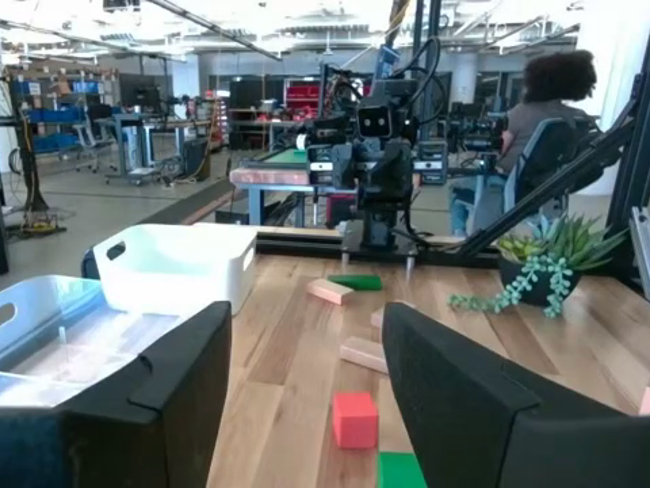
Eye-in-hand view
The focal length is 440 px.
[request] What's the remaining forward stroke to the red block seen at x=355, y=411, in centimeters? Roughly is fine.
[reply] 18 cm
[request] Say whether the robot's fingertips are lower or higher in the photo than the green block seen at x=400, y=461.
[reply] higher
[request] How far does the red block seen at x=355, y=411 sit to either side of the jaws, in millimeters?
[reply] 52 mm to the right
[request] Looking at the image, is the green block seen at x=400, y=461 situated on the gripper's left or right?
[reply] right
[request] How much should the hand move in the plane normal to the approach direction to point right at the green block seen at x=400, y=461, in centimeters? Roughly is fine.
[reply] 8 cm to the right / 19 cm down
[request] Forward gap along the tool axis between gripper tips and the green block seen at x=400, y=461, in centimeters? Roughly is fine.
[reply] 14 cm
